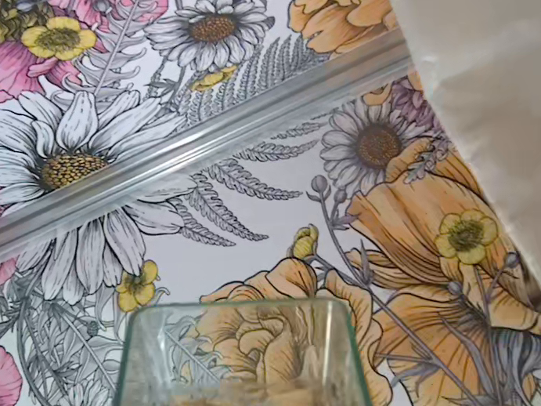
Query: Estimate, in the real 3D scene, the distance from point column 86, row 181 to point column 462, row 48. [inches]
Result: about 25.1 inches
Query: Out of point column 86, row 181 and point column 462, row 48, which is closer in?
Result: point column 462, row 48
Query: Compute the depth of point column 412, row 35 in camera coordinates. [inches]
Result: about 7.2 inches
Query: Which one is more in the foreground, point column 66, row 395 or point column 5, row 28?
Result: point column 5, row 28
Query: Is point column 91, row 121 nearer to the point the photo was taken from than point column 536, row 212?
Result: nope
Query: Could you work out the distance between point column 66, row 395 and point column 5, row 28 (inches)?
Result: about 17.9 inches
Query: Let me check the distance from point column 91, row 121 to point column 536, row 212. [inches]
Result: about 21.7 inches
